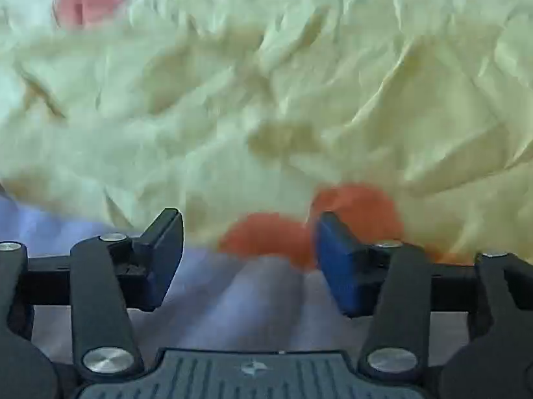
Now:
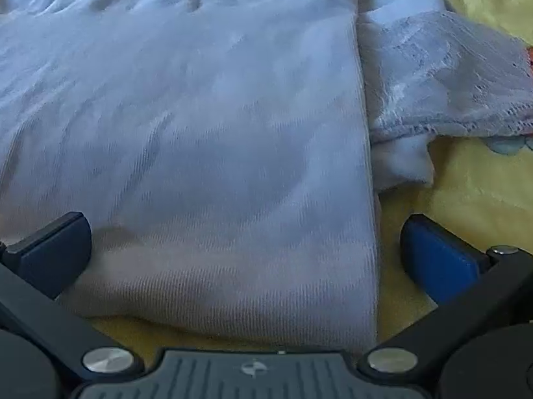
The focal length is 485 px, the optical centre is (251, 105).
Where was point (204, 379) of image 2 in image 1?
on the gripper
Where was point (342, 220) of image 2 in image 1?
out of view
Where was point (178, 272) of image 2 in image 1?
out of view
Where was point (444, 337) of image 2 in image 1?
on the gripper
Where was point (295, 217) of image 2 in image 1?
out of view
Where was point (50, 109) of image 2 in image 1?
out of view
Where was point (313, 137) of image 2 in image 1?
out of view
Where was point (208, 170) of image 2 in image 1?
out of view
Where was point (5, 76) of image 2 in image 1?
out of view
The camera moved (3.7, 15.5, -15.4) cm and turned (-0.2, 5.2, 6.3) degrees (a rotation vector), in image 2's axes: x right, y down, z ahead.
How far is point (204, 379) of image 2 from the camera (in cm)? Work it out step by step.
Match in image 1: it moves with the camera, so can't triangulate
Estimated depth ≈ 5.3 cm
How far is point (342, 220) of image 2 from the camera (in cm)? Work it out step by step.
Match in image 1: out of view, so can't triangulate
Estimated depth ≈ 14.7 cm
